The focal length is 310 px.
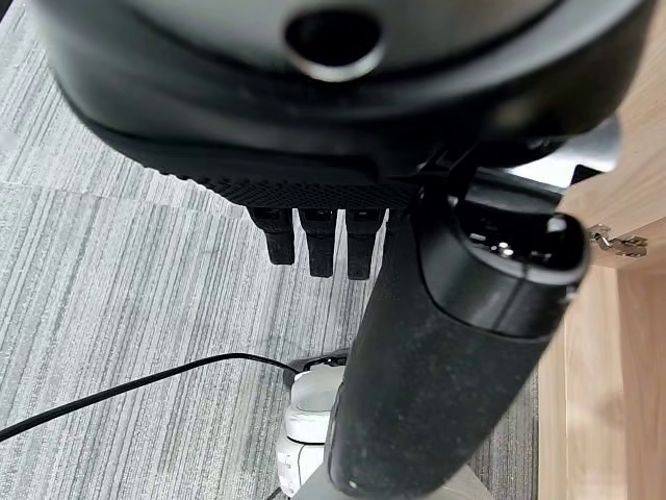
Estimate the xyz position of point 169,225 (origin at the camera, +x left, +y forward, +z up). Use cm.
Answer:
(32.3, 57.2, 6.7)

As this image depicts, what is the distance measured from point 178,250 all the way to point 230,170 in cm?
57.4

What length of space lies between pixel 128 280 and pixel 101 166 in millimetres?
228

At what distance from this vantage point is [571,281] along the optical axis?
0.157ft

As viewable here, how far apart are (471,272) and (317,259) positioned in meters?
0.141

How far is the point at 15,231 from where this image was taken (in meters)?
0.535

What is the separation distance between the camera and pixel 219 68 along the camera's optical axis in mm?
43

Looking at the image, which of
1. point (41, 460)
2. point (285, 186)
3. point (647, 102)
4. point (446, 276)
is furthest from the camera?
point (41, 460)

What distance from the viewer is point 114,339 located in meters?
0.517

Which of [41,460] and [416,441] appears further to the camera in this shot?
[41,460]

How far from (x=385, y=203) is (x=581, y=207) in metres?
0.531

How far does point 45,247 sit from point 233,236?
310 millimetres

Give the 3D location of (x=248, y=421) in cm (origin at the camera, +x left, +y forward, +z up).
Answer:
(16.5, 52.3, -26.4)

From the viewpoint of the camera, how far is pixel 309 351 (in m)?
0.551

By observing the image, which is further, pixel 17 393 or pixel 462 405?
pixel 17 393

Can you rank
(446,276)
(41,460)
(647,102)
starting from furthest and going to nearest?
(41,460) > (647,102) > (446,276)

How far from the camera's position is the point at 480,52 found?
4.1cm

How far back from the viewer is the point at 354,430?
0.076 metres

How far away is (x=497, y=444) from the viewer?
0.537 m

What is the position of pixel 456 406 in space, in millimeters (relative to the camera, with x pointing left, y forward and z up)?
(-21, 60, -28)

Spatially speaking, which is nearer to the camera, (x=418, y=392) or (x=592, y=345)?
(x=418, y=392)

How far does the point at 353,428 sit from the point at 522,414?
608 millimetres

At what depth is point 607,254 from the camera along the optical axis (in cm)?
53.5
